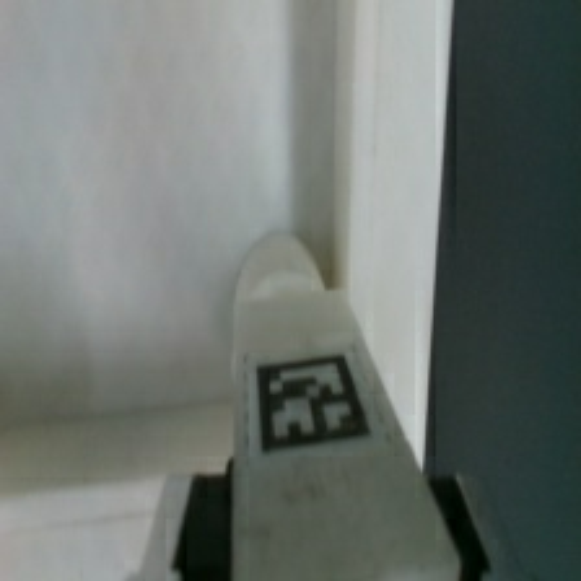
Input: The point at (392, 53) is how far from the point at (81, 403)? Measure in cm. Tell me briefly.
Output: Somewhere around 12.5 cm.
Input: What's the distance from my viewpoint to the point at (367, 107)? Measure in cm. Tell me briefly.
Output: It's 11.5 cm away.
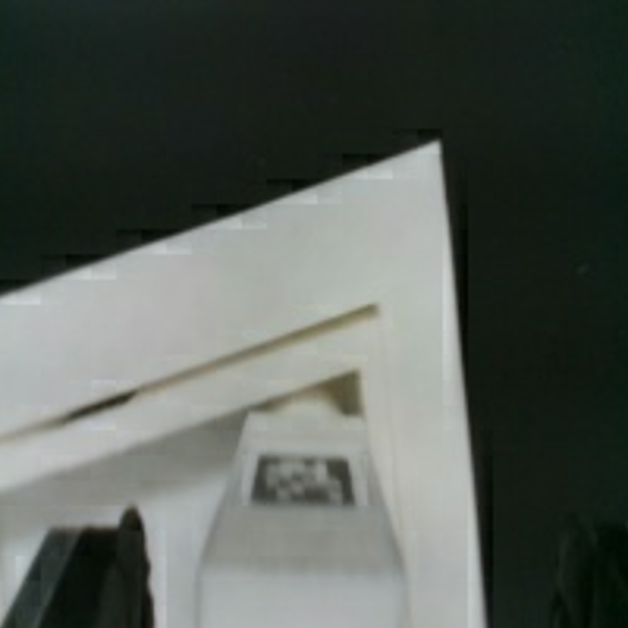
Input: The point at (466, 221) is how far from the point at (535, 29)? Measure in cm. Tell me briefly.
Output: Somewhere around 3.9 cm.
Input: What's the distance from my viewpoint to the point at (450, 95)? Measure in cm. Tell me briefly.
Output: It's 15.5 cm away.
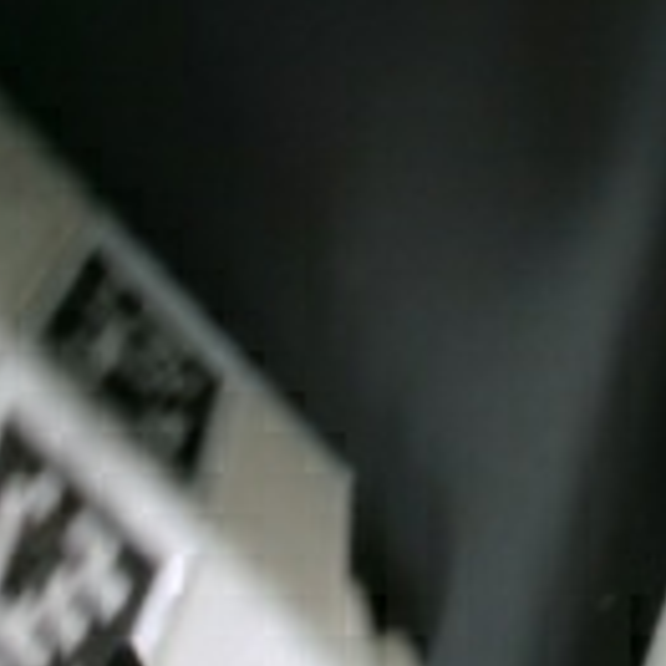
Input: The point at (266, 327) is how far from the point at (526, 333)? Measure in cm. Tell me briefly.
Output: Somewhere around 4.0 cm.
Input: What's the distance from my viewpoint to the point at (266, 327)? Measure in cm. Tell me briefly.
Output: It's 12.5 cm away.
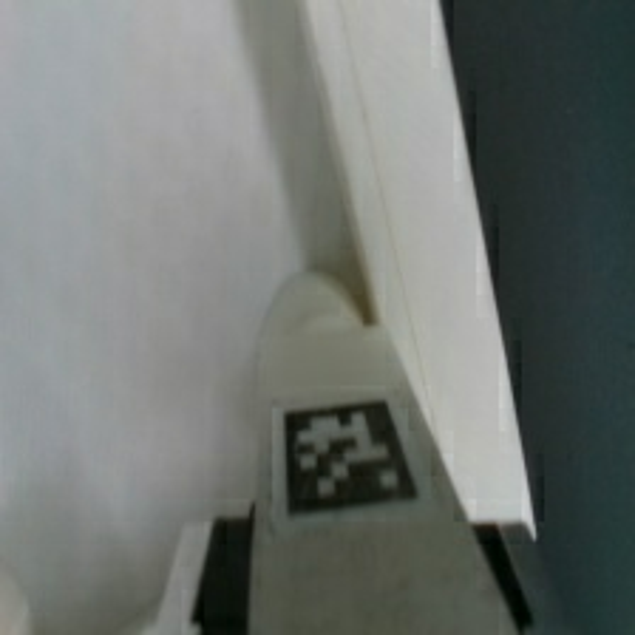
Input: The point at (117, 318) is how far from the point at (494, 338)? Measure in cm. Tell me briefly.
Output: Somewhere around 10.5 cm.
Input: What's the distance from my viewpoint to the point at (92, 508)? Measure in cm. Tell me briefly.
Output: It's 13.9 cm away.
